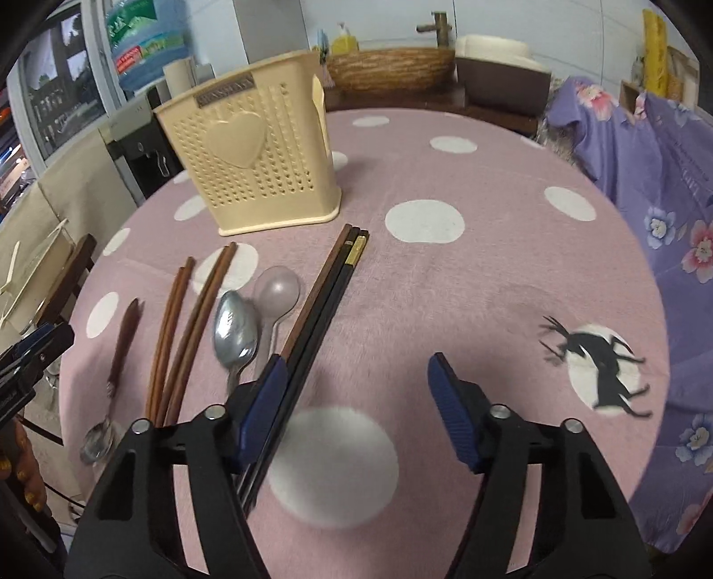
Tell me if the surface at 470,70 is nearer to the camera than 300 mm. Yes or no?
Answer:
no
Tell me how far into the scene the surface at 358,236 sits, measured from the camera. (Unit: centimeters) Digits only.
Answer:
22.0
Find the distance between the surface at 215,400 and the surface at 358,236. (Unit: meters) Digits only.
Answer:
0.163
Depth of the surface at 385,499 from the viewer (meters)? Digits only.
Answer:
0.104
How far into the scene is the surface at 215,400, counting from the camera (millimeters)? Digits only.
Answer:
148
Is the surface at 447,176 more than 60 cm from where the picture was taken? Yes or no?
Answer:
no
